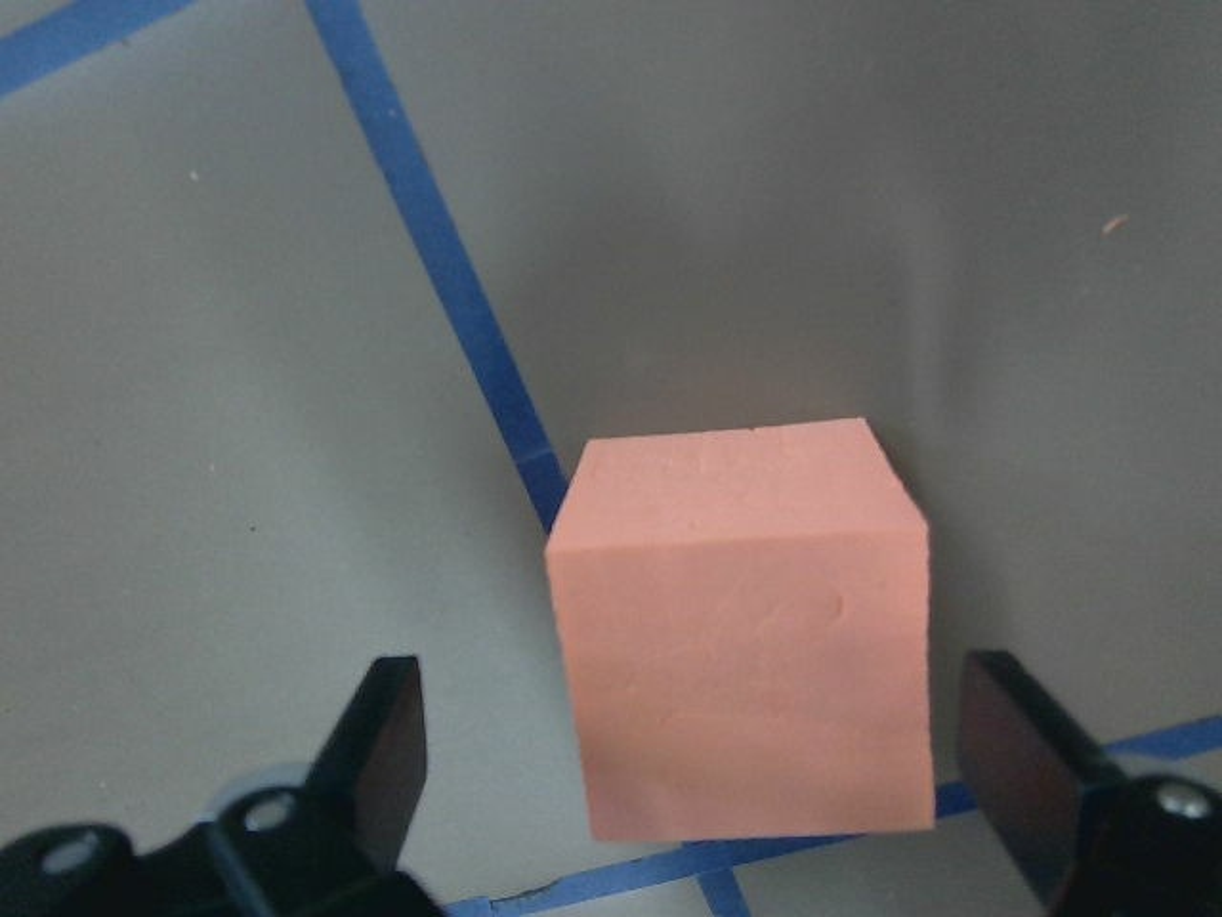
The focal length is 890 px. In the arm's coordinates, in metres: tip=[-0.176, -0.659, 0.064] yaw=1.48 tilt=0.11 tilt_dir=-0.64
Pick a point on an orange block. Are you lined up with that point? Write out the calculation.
Orange block: pixel (739, 572)
Where the gripper would land: (690, 671)
Error right in the image ≈ 0.008 m
Error up in the image ≈ 0.022 m
Image right, in the arm's axes = (cos(yaw), sin(yaw)) = (cos(1.48), sin(1.48)) = (0.091, 0.996)
Image up, in the arm's axes = (-sin(yaw), cos(yaw)) = (-0.996, 0.091)
Move = error right × image right + error up × image up = 0.008 × (0.091, 0.996) + 0.022 × (-0.996, 0.091) = (-0.021, 0.010) m
Target = tip + move = (-0.176, -0.659) + (-0.021, 0.010) = (-0.197, -0.649) m
Distance to move = √((-0.021)² + 0.010²) = 0.023 m
Lined up (within 0.02 m)? 0.023 ≥ 0.02, so no
